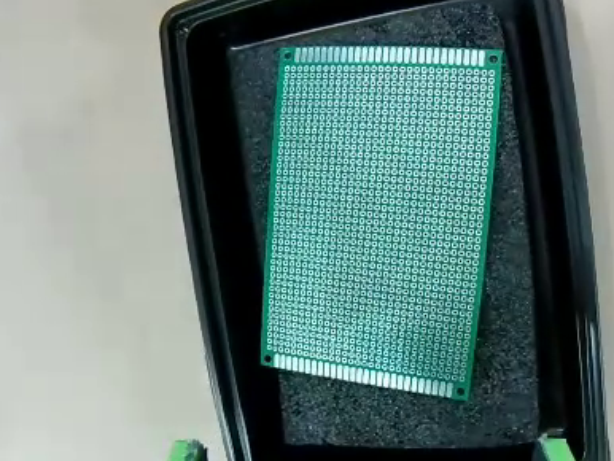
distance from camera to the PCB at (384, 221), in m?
0.195 metres

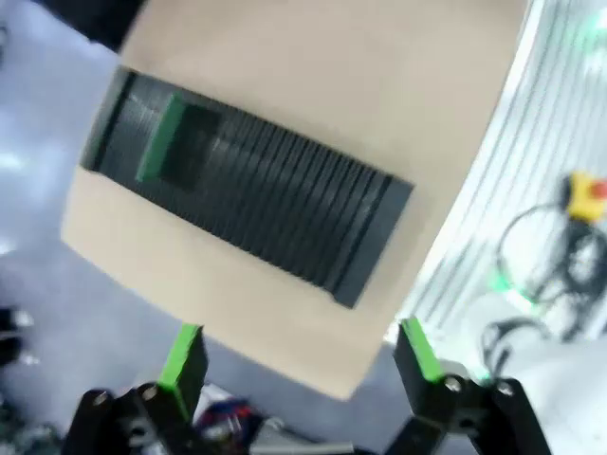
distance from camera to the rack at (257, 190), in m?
0.455 metres

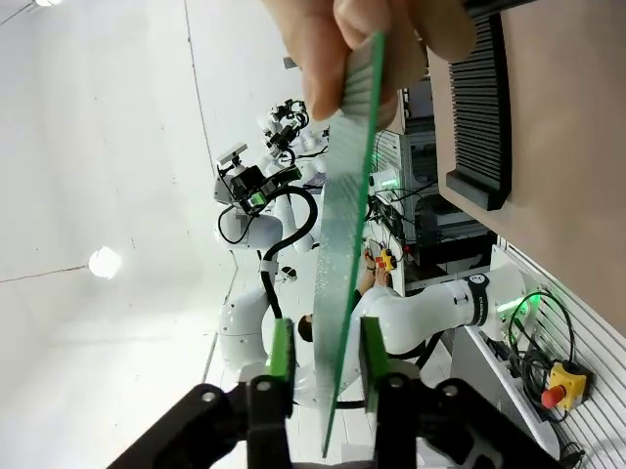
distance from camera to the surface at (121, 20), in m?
3.421 metres

